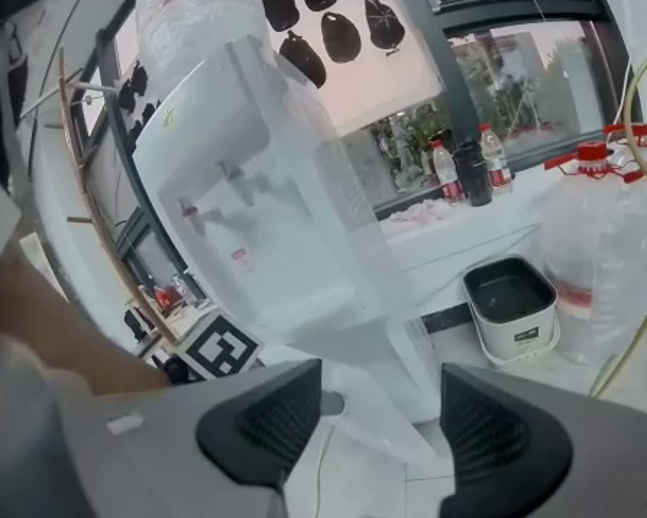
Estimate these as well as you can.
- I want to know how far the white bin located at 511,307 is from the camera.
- About 42.8 cm from the camera.
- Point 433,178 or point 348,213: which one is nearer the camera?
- Point 348,213, it seems.
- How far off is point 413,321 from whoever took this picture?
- 48.8 cm.
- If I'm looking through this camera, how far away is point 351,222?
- It's roughly 32.8 cm from the lens.
